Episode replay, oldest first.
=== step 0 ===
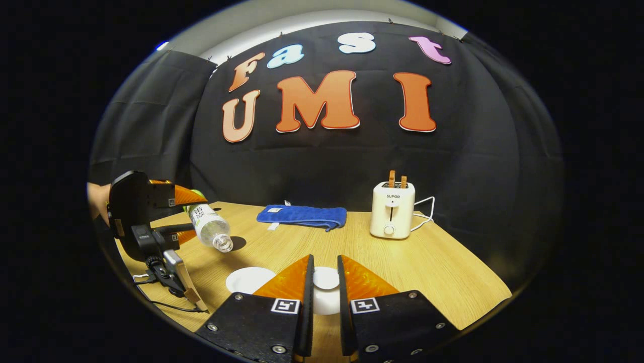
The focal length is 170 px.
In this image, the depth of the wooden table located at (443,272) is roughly 20 cm.
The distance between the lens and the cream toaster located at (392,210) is 37 cm.
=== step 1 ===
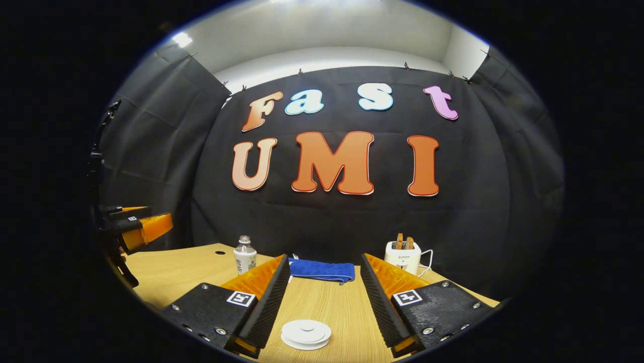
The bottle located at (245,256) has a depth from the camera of 36 cm.
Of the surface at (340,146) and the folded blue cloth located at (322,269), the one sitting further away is the surface at (340,146).
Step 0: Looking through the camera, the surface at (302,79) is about 55 cm away.
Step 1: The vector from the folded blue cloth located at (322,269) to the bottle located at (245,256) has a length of 31 cm.
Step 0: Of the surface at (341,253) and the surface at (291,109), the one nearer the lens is the surface at (341,253).
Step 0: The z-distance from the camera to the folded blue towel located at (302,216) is 55 cm.
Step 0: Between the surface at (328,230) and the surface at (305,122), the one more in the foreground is the surface at (328,230).
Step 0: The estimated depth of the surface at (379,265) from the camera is 27 cm.
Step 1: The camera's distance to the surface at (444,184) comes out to 54 cm.
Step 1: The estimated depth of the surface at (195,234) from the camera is 79 cm.
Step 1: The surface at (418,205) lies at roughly 56 cm from the camera.
